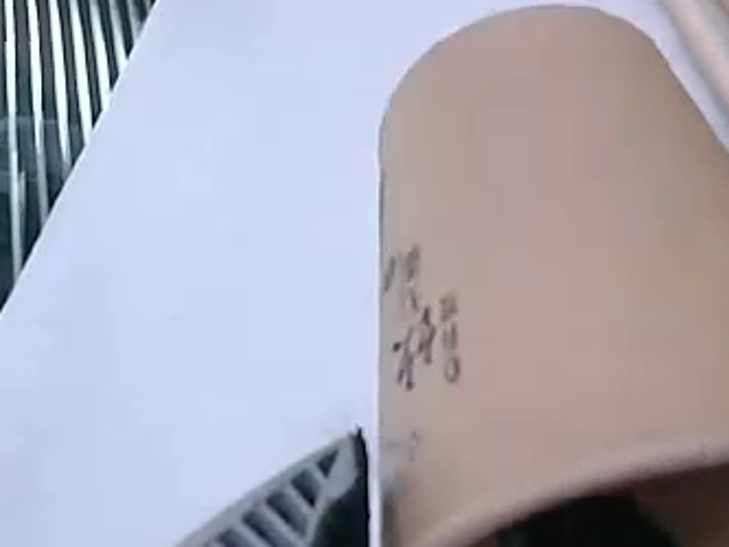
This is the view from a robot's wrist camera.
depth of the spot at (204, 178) 14.2 inches.
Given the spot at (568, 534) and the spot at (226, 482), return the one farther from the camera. The spot at (226, 482) is further away.
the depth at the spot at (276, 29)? 13.0 inches or so.
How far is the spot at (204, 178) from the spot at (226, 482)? The distance is about 4.5 inches.
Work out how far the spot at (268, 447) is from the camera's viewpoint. Estimated at 11.2 inches.
